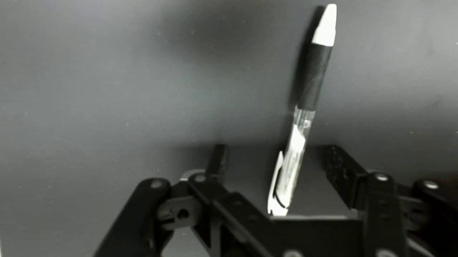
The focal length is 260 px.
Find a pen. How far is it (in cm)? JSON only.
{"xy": [287, 170], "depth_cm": 15.5}
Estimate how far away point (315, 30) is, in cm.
13.6
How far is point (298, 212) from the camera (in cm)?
17.8
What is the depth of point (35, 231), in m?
0.180
